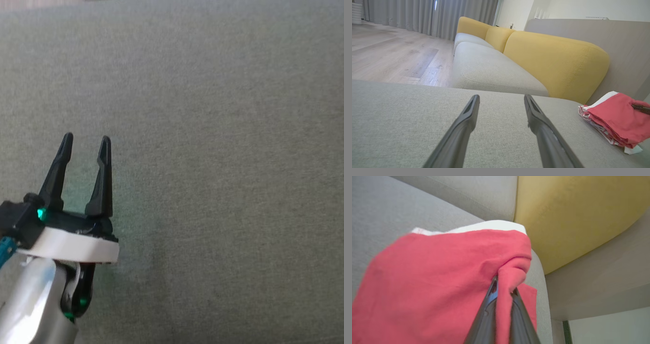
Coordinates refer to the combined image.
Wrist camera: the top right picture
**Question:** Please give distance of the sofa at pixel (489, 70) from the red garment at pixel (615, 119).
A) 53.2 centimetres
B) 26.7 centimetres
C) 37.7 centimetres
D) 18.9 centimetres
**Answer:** A

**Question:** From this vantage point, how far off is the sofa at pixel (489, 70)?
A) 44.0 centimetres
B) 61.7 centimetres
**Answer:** B

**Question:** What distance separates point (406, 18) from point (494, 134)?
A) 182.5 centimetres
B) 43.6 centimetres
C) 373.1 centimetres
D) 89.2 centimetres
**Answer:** C

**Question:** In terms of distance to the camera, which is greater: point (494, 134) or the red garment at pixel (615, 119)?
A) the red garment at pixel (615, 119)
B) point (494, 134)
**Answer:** A

